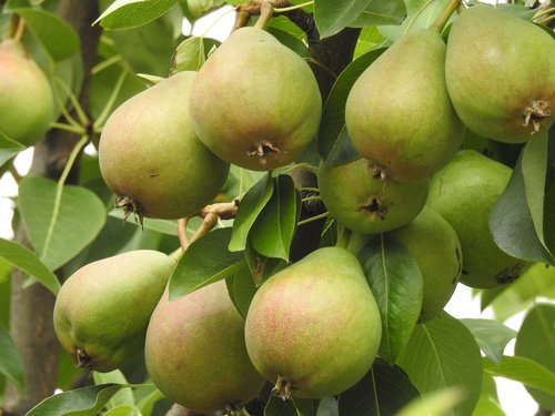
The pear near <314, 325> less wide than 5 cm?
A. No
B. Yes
A.
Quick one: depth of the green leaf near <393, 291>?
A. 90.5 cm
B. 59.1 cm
A.
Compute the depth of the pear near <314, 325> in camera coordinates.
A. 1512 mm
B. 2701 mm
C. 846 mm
C.
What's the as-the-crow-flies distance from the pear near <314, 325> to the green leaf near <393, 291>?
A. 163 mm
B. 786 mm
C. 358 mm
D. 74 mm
D.
